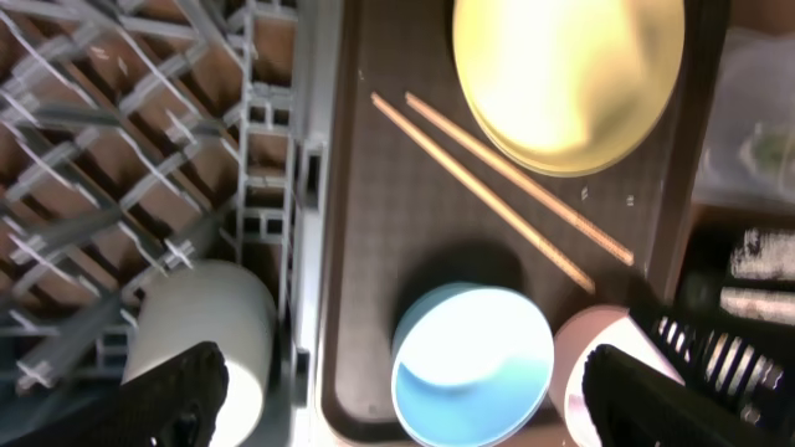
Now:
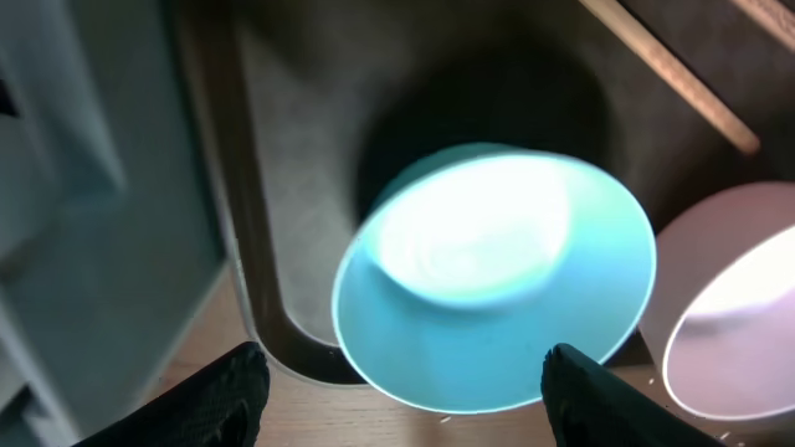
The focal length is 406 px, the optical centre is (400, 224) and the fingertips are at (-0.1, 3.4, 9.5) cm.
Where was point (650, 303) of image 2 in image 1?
[553, 381]
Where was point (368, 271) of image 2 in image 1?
[399, 366]
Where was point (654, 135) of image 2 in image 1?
[545, 283]
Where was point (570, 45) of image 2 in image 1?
[502, 238]
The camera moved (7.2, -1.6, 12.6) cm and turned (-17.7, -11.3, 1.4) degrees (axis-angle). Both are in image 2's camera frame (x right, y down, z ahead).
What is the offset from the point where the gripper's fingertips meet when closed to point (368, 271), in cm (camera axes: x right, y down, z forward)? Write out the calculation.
In image 1: (399, 366)
Lens distortion: small
With the camera's turn undone = (399, 366) rotated by (17.7, 11.3, -1.4) degrees = (480, 235)
Disparity in x = 480 − 368 = 112 px
Pixels from centre = 480 − 400 = 80 px
Depth = (focal length × move right − pixels from centre × move ahead) / disparity = (406 × 7.2 − 80 × 12.6) / 112 = (2923.2 − 1008) / 112 = 1915.2 / 112 = 17.1 cm
Right of the camera = (x − centre x) × depth / focal length = (368 − 400) × 17.1 / 406 = -1.3 cm
Down from the camera = (y − centre y) × depth / focal length = (271 − 224) × 17.1 / 406 = 2.0 cm
Offset = (right, down, depth) − fingertips = (-1.3, 2.0, 17.1) − (-0.1, 3.4, 9.5) = (-1.2, -1.4, 7.6) cm
If I closed now, would that point be between the fingertips? no
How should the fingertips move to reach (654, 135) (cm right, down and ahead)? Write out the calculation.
In image 1: (545, 283)
Lens distortion: small, but there's too little parallax to triangulate reliably
Depth by eye ≈ 17.2 cm
Right of the camera = (x − centre x) × depth / focal length = (654 − 400) × 17.2 / 406 = 10.8 cm
Down from the camera = (y − centre y) × depth / focal length = (135 − 224) × 17.2 / 406 = -3.8 cm
Offset = (right, down, depth) − fingertips = (10.8, -3.8, 17.2) − (-0.1, 3.4, 9.5) = (10.9, -7.2, 7.7) cm
If I closed now, would that point be between the fingertips? no
